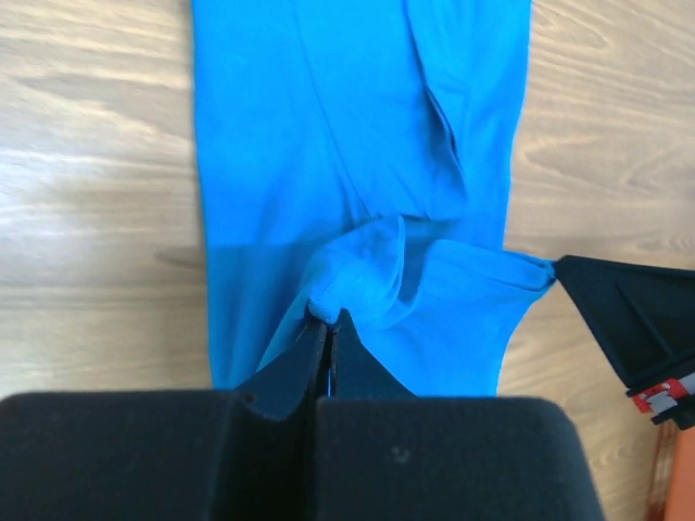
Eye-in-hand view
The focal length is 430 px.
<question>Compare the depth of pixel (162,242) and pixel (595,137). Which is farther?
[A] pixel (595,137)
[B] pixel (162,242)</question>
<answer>[A]</answer>
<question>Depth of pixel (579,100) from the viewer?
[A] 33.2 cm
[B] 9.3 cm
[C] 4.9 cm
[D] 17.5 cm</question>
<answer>[A]</answer>
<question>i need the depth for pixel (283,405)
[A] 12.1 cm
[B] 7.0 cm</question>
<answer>[B]</answer>
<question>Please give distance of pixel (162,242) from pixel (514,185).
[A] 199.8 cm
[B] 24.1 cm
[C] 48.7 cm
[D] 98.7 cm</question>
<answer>[B]</answer>
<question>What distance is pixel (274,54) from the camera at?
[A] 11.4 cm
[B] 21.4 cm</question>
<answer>[B]</answer>
